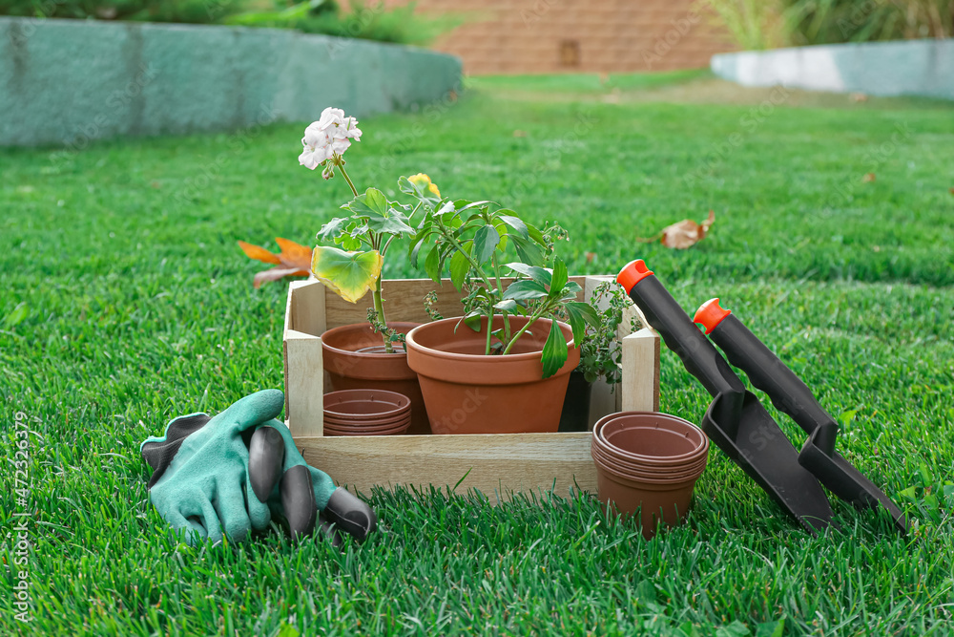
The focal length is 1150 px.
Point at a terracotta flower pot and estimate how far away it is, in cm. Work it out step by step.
Location: (487, 379)
Opposite edges: (407, 362), (566, 392)
Apparent span = sqrt((566 - 407)**2 + (392 - 362)**2) = 162 px
Physical span ~ 15.8 cm
Distance from the camera = focal length * physical span / apparent span = 1150 * 15.8 / 162 = 112.2 cm
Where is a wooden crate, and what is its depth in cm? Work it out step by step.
Location: (444, 451)
Opposite edges: (286, 382), (655, 408)
Apparent span = sqrt((655 - 286)**2 + (408 - 382)**2) = 370 px
Physical span ~ 35.5 cm
Distance from the camera = focal length * physical span / apparent span = 1150 * 35.5 / 370 = 110.3 cm
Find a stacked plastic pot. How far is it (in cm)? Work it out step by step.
Location: (648, 465)
Opposite edges: (617, 414), (680, 520)
Apparent span = sqrt((680 - 617)**2 + (520 - 414)**2) = 123 px
Physical span ~ 11.2 cm
Distance from the camera = focal length * physical span / apparent span = 1150 * 11.2 / 123 = 104.7 cm
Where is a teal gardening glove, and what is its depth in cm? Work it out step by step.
Location: (244, 477)
Opposite edges: (139, 449), (376, 518)
Apparent span = sqrt((376 - 139)**2 + (518 - 449)**2) = 247 px
Physical span ~ 22.5 cm
Distance from the camera = focal length * physical span / apparent span = 1150 * 22.5 / 247 = 104.8 cm
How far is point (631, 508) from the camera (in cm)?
104.6
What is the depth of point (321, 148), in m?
1.118
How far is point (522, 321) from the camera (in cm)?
121.0
